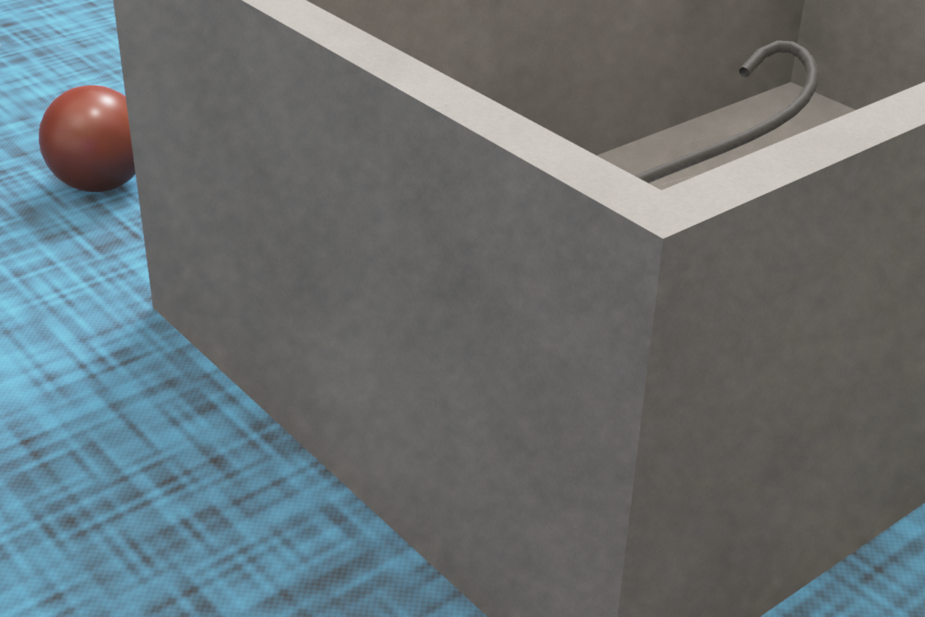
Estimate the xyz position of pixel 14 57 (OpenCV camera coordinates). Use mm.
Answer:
(-190, -107, 568)

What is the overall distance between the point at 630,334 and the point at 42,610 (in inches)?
6.31

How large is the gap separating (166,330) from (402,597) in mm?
131

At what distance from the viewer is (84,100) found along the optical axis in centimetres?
45.1

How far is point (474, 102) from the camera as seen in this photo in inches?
10.19

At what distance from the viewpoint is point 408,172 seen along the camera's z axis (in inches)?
10.67

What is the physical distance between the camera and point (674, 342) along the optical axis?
234 mm

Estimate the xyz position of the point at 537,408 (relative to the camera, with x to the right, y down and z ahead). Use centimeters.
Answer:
(1.5, 2.0, 26.3)

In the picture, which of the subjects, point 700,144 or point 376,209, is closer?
point 376,209

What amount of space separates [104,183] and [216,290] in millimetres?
112

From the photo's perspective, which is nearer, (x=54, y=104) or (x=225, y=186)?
(x=225, y=186)

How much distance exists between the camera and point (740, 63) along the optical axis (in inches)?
20.79

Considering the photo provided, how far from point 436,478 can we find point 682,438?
0.242 ft

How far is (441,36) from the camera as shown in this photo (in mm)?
422

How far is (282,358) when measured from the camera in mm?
349

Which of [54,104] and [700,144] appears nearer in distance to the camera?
[54,104]

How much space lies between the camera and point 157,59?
0.35 metres
